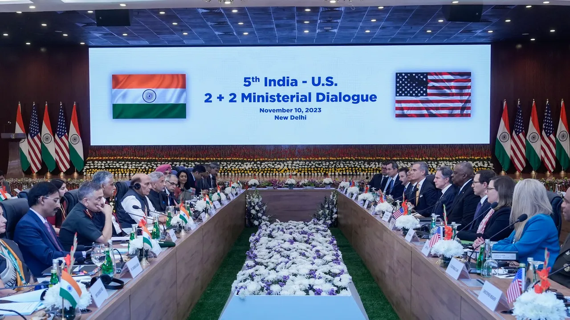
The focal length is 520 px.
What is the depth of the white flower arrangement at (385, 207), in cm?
511.3
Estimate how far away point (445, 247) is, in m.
2.848
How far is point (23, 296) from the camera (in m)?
2.250
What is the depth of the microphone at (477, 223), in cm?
365.0
